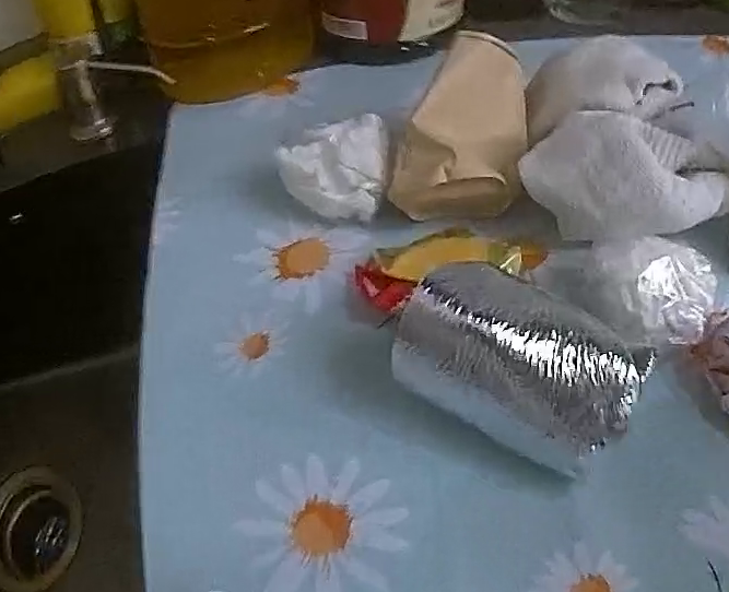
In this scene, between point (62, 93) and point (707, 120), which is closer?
point (707, 120)

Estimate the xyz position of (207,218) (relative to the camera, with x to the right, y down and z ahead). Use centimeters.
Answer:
(-8.6, -4.3, 35.8)

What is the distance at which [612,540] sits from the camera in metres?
0.225

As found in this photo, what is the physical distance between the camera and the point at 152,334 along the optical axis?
0.314 meters

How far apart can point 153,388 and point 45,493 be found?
29.0 centimetres

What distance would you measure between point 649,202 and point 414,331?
0.118 m

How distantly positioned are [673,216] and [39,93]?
440 millimetres

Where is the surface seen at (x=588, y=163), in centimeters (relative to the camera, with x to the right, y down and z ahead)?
(9.0, -5.7, 26.8)

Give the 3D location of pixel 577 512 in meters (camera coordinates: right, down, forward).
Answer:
(0.079, 0.081, 0.234)

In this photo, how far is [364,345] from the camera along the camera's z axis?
0.294 metres

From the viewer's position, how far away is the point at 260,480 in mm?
262

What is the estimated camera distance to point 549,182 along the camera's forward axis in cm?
27.8

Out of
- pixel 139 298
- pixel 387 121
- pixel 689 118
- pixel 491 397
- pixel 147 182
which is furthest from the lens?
pixel 139 298

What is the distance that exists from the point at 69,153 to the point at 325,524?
1.059ft

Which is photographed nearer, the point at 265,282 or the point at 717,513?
the point at 717,513

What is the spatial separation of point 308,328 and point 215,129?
0.174 meters

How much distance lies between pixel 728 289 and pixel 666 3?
0.951ft

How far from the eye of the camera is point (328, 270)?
1.062ft

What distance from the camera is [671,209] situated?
0.261 meters

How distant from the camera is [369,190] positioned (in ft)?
1.057

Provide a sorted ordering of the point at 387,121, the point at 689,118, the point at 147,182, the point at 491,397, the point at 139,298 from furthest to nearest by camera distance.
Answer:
the point at 139,298 > the point at 147,182 > the point at 387,121 > the point at 689,118 > the point at 491,397

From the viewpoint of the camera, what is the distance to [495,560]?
0.747ft

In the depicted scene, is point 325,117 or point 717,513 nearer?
point 717,513
